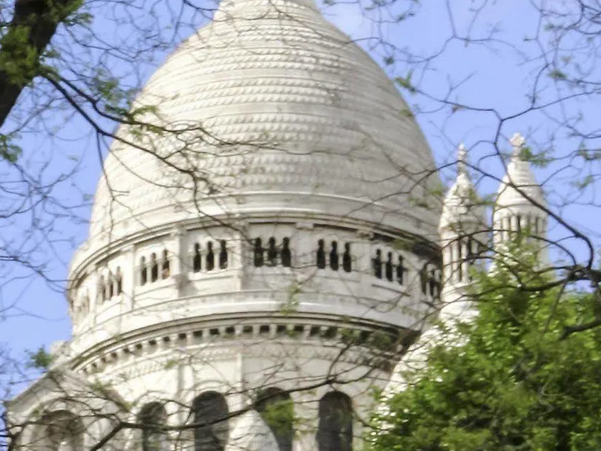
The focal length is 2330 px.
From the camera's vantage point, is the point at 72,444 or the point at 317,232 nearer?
the point at 72,444

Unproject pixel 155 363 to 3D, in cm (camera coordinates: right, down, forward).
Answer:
(-406, 387, 6514)

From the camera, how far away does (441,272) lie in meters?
12.6

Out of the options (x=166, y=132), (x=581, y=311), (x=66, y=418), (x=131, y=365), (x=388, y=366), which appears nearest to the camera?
(x=166, y=132)

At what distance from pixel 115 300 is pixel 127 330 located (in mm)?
2165

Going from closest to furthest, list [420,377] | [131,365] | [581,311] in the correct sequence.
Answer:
[581,311] → [420,377] → [131,365]

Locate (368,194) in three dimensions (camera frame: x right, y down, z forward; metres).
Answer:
(1.97, -0.90, 67.70)

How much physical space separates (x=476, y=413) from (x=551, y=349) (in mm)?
995

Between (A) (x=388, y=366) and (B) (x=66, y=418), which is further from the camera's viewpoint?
(A) (x=388, y=366)

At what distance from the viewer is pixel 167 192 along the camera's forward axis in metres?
62.9

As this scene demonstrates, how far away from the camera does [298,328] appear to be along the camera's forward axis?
65.9 metres

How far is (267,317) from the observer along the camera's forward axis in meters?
67.7

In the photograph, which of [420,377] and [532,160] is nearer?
[532,160]

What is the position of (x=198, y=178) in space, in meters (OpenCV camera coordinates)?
(-0.41, -0.19, 9.48)

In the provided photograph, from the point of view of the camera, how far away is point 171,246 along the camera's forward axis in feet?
224

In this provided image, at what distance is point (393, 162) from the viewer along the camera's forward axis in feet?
38.6

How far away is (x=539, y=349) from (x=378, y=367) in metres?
1.14

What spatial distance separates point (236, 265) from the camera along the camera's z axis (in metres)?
69.0

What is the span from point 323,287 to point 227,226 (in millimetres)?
57799

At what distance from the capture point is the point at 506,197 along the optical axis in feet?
125

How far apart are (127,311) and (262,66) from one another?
10.4 m

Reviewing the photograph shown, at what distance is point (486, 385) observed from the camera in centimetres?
2414

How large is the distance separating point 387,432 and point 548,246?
640 centimetres
